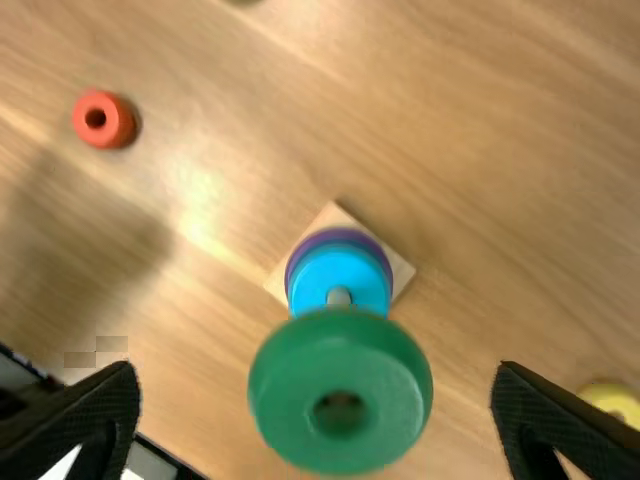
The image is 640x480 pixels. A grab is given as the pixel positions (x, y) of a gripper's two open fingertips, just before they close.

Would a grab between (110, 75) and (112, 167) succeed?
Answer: Yes

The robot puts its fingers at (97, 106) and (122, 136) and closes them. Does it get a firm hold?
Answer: No

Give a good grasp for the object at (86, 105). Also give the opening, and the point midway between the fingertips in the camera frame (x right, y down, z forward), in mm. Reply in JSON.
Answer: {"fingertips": [[101, 161], [117, 81]], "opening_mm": 63, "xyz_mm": [-160, -94, 302]}

